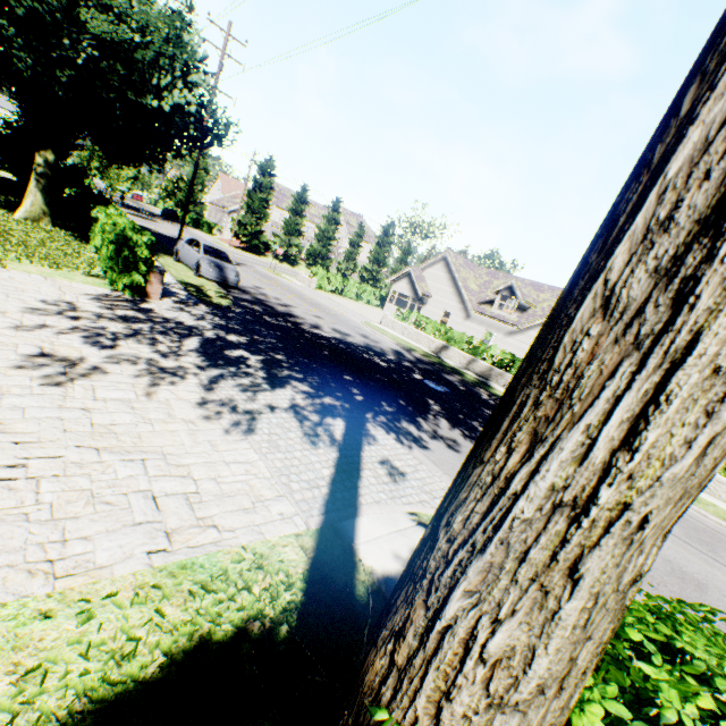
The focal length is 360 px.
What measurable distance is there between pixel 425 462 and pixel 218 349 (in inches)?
222

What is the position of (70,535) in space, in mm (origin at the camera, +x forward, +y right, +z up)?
(3217, -2589, -1533)

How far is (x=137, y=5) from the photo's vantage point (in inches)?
501

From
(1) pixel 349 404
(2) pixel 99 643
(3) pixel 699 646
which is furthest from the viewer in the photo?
(1) pixel 349 404

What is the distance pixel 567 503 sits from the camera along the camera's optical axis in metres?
0.79

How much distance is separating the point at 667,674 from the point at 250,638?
112 inches

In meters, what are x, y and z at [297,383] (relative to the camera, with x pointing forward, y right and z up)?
(8.62, -1.55, -0.50)

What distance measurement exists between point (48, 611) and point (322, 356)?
31.7 ft

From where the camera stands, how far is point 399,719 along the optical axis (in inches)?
40.1

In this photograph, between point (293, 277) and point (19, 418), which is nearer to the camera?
point (19, 418)

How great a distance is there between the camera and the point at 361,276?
2450 inches

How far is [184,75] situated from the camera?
1418cm

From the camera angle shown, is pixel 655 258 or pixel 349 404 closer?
pixel 655 258

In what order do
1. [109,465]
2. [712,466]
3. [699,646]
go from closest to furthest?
1. [712,466]
2. [699,646]
3. [109,465]

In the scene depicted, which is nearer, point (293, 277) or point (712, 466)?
point (712, 466)

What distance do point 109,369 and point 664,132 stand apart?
742 cm

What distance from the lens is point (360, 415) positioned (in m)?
8.27

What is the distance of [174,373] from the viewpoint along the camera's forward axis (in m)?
6.96

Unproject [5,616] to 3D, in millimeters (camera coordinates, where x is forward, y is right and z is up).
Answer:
(2510, -2474, -1753)

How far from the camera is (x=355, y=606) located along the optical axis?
11.6ft

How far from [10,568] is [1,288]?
308 inches

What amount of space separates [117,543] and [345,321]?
61.6 feet

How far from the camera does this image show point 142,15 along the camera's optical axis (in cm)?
1296
